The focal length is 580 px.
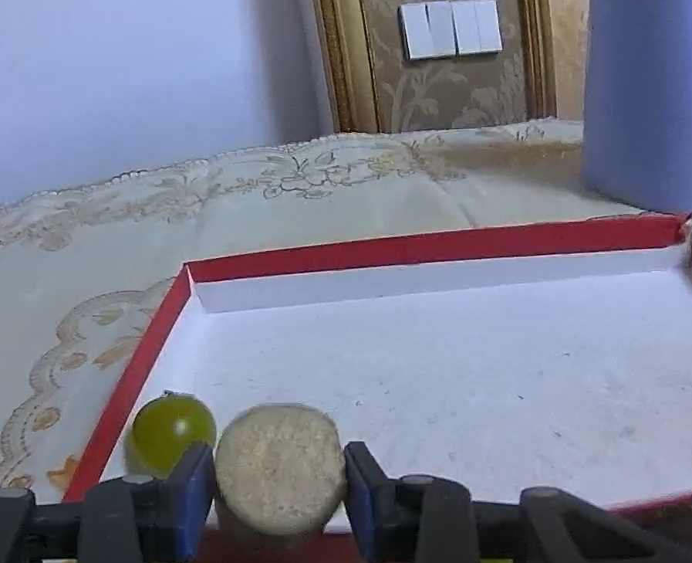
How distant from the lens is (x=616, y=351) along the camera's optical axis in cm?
26.3

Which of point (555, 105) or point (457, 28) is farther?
point (555, 105)

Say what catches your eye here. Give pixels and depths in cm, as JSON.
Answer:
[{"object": "pale cut-faced cylinder", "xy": [279, 471], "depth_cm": 12.4}]

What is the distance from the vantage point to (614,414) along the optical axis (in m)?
0.227

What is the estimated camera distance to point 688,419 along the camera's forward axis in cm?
21.7

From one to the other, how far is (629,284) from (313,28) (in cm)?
68.9

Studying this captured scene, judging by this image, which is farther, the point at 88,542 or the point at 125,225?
the point at 125,225

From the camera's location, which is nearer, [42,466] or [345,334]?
[42,466]

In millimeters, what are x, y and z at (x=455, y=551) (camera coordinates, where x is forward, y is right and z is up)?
(75, 17, -38)

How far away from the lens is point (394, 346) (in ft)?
0.943

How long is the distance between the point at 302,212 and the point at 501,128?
30.0cm

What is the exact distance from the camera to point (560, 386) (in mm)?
248

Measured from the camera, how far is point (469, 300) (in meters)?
0.315

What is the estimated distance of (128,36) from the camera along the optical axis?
2.682ft

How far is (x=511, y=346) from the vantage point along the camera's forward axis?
0.911 ft

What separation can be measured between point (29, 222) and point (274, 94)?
1.650 ft

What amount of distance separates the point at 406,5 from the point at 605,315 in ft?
2.297

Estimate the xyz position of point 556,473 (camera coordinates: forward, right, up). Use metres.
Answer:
(0.205, 0.083, -0.073)
